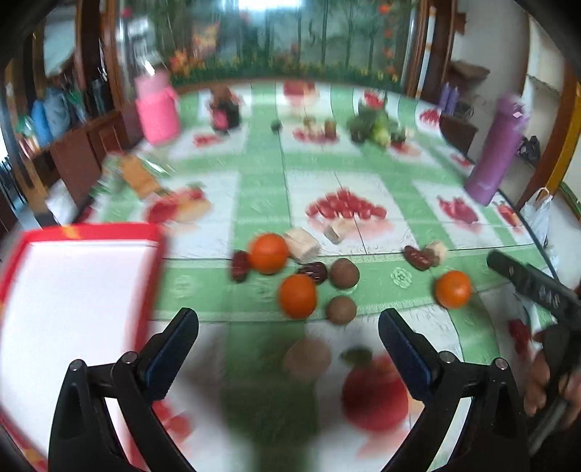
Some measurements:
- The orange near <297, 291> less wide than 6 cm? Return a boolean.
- true
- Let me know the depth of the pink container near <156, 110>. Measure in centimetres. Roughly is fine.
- That's 30 cm.
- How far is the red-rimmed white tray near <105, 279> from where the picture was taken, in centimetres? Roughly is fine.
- The depth is 16 cm.
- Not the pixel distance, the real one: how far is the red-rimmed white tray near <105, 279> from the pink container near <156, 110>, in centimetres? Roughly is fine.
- Just about 32 cm.
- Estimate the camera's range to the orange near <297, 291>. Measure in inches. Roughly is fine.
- The orange near <297, 291> sits about 6 in away.
